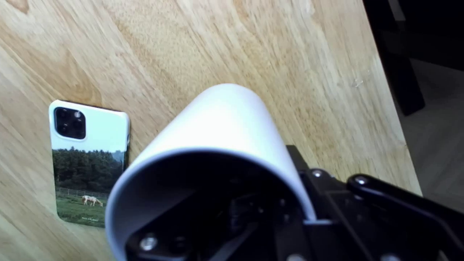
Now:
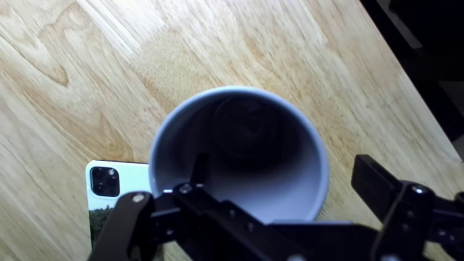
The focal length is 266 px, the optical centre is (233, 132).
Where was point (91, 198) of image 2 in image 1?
[55, 138]
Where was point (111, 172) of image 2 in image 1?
[76, 115]
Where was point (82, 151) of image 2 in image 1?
[45, 88]
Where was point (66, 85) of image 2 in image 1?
[26, 13]
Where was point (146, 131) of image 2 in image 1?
[117, 77]
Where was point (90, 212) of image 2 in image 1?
[53, 151]
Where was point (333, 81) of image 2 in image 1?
[312, 55]
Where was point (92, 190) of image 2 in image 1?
[55, 130]
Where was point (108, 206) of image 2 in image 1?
[72, 148]
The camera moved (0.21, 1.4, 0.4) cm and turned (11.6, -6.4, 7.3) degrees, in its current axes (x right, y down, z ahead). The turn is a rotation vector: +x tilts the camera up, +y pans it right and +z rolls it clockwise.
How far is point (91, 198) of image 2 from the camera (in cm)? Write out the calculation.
In image 1: (55, 138)
Lens distortion: small
Corrected for the turn = (55, 138) rotated by (-11.6, 6.4, -7.3) degrees = (96, 211)
Parallax in y = 211 - 198 = 13 px
Pixels from centre = 211 - 132 = 79 px
Depth = (focal length * move down - pixels from centre * move ahead) / parallax = (266 * 1.4 - 79 * 0.4) / 13 = (372.4 - 31.6) / 13 = 340.8 / 13 = 26.2 cm
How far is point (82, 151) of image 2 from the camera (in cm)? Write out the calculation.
In image 1: (45, 88)
Lens distortion: small
Corrected for the turn = (45, 88) rotated by (-11.6, 6.4, -7.3) degrees = (87, 164)
Parallax in y = 164 - 151 = 13 px
Pixels from centre = 164 - 132 = 32 px
Depth = (focal length * move down - pixels from centre * move ahead) / parallax = (266 * 1.4 - 32 * 0.4) / 13 = (372.4 - 12.8) / 13 = 359.6 / 13 = 27.7 cm
